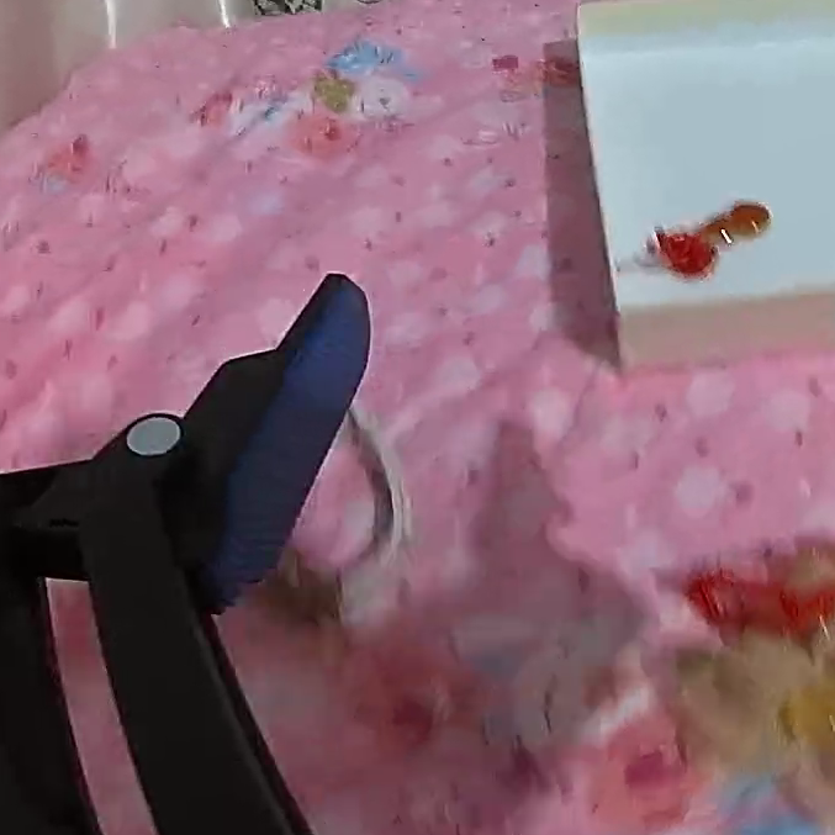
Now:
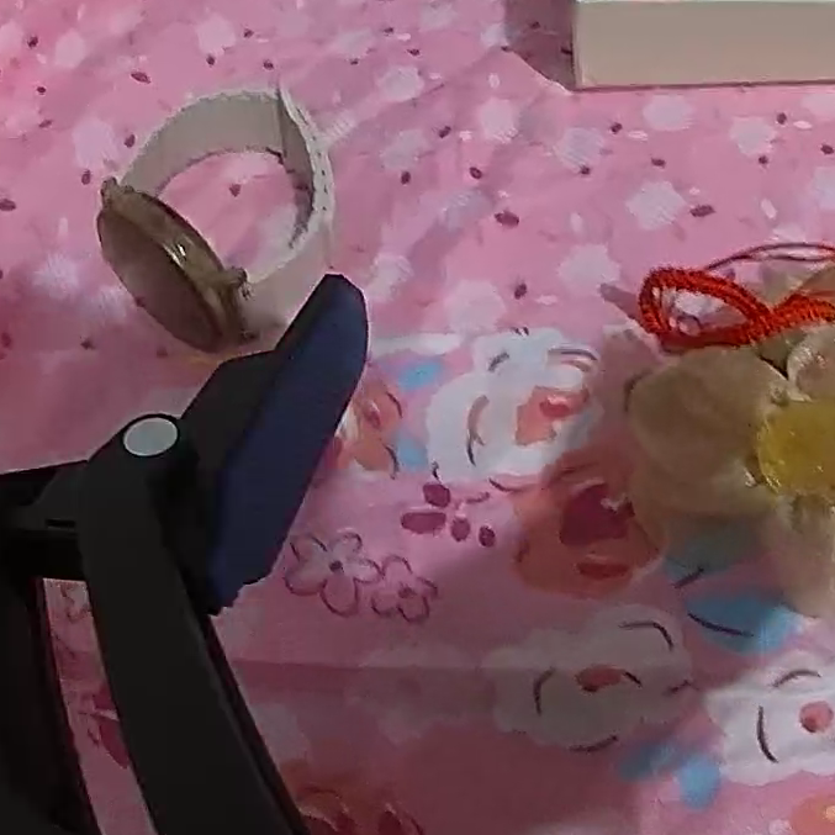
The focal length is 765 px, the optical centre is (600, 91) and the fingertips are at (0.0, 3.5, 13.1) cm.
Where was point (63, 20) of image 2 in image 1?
[125, 293]
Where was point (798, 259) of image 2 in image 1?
[830, 537]
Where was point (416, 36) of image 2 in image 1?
[468, 320]
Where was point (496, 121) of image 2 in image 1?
[551, 414]
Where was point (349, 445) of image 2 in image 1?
[446, 718]
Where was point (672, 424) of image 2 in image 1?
[718, 696]
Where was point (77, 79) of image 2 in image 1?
[146, 353]
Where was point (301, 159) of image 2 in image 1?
[373, 458]
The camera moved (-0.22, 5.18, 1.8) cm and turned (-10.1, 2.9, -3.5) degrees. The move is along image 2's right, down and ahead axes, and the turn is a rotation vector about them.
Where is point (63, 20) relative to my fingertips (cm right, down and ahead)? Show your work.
In image 1: (125, 293)
Lens distortion: too large to triangulate
Depth ~ 24.3 cm
Right of the camera ~ -20.9 cm
Down from the camera ~ -2.8 cm
From the fingertips = (right, down, depth) - fingertips = (-20.9, -2.8, 24.3) - (0.0, 3.5, 13.1) = (-20.9, -6.3, 11.2) cm
Between the fingers? no
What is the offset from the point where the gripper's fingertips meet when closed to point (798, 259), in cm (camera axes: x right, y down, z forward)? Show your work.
In image 1: (830, 537)
Lens distortion: too large to triangulate
Depth ~ 19.0 cm
Right of the camera ~ 5.1 cm
Down from the camera ~ 4.4 cm
From the fingertips = (right, down, depth) - fingertips = (5.1, 4.4, 19.0) - (0.0, 3.5, 13.1) = (5.1, 0.9, 5.9) cm
Between the fingers? no
